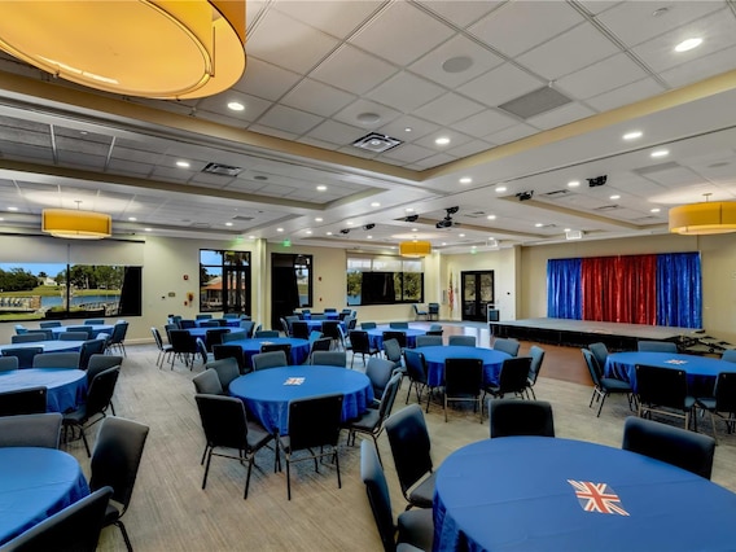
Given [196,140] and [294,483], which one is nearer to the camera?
[294,483]

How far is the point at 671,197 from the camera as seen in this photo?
8.18 metres

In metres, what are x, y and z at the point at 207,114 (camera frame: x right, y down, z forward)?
(-1.84, -1.86, 4.40)

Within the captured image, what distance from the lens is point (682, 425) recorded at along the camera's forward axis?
17.1 ft

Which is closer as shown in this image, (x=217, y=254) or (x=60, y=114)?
(x=60, y=114)

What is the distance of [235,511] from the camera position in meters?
3.21

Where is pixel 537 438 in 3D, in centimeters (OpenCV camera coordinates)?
(116, 111, 264)

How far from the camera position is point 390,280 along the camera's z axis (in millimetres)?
19298

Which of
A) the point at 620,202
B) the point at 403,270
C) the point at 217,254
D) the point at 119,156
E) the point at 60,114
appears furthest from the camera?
the point at 403,270

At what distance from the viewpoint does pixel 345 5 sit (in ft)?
8.94

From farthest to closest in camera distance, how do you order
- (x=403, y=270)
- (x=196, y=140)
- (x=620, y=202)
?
1. (x=403, y=270)
2. (x=620, y=202)
3. (x=196, y=140)

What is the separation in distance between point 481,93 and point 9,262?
42.9 feet

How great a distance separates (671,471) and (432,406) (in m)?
3.94

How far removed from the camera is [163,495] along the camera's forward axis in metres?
3.45

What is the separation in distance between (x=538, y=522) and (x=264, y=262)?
1367cm

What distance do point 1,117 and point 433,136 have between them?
5.03m

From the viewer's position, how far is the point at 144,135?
453 cm

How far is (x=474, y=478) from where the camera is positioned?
6.86 feet

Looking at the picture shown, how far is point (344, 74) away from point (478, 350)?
4.57 meters

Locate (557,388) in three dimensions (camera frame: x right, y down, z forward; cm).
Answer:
(344, 203, 702)

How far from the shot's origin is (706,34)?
3025mm

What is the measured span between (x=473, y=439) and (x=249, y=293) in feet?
38.2
